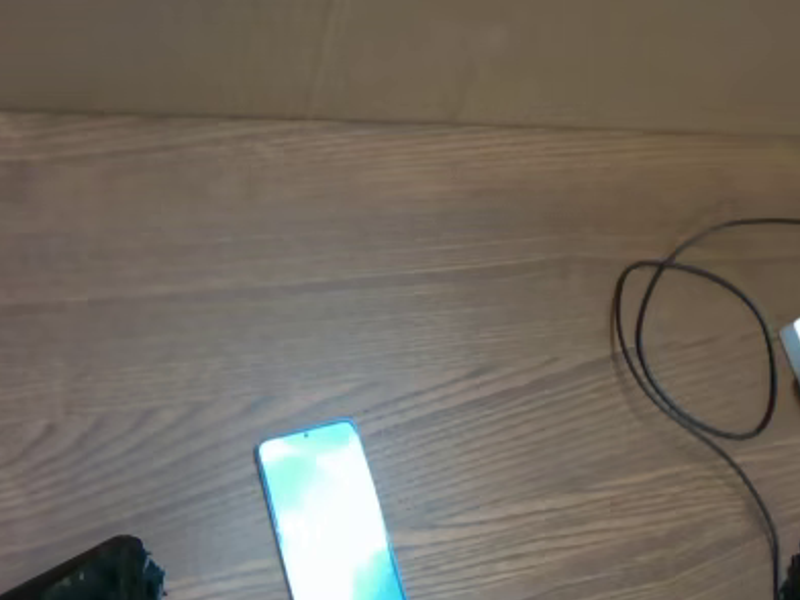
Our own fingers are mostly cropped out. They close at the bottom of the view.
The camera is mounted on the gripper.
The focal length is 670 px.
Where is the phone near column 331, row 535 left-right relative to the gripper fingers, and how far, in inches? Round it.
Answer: left by 4 inches
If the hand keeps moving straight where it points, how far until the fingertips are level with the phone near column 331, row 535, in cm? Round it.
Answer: 30 centimetres
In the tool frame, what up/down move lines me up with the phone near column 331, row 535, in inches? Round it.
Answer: down by 10 inches
